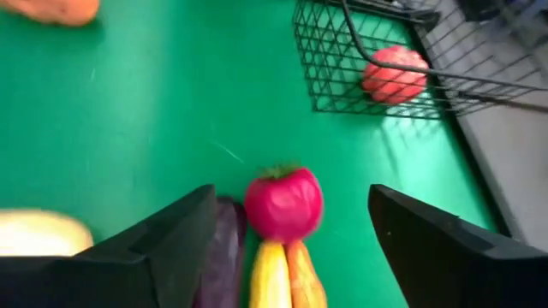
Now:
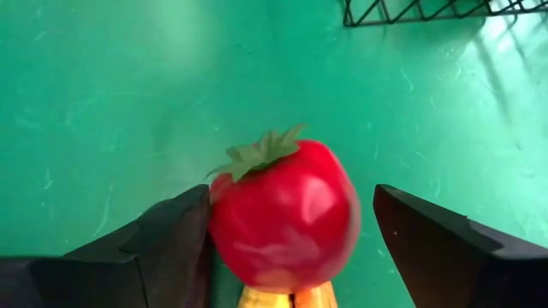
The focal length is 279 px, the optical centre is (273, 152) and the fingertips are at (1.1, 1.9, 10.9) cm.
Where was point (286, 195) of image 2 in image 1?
[299, 192]
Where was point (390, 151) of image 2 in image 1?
[331, 183]
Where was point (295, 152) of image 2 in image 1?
[297, 171]
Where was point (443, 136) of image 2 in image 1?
[361, 178]
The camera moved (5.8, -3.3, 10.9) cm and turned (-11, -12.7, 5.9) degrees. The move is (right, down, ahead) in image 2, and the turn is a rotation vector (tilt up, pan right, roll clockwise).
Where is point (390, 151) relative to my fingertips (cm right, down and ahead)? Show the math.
Match in image 1: (331, 183)
Lens distortion: small
Corrected for the turn = (331, 183) rotated by (11, 12.7, -5.9) degrees = (400, 119)
Shift in y = 119 - 151 = -32 px
Pixels from centre = 119 - 152 = -33 px
Depth = (focal length · move down - pixels from centre · move ahead) / shift = (279 · (-3.3) - (-33) · 10.9) / (-32) = (-920.7 - (-359.7)) / (-32) = -561 / (-32) = 17.5 cm
Right of the camera = (x - centre x) · depth / focal length = (390 - 273) · 17.5 / 279 = 7.3 cm
Down from the camera = (y - centre y) · depth / focal length = (151 - 152) · 17.5 / 279 = -0.1 cm
Offset = (right, down, depth) - fingertips = (7.3, -0.1, 17.5) - (1.1, 1.9, 10.9) = (6.2, -2.0, 6.6) cm
If I closed now, would that point be between the fingertips? no
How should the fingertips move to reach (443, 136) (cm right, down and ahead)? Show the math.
Match in image 1: (361, 178)
Lens distortion: small
Corrected for the turn = (361, 178) rotated by (11, 12.7, -5.9) degrees = (436, 110)
Shift in y = 110 - 136 = -26 px
Pixels from centre = 110 - 152 = -42 px
Depth = (focal length · move down - pixels from centre · move ahead) / shift = (279 · (-3.3) - (-42) · 10.9) / (-26) = (-920.7 - (-457.8)) / (-26) = -462.9 / (-26) = 17.8 cm
Right of the camera ≈ 11.0 cm
Down from the camera ≈ -1.0 cm
Offset = (right, down, depth) - fingertips = (11.0, -1.0, 17.8) - (1.1, 1.9, 10.9) = (9.9, -2.9, 6.9) cm
If I closed now, would that point be between the fingertips? no
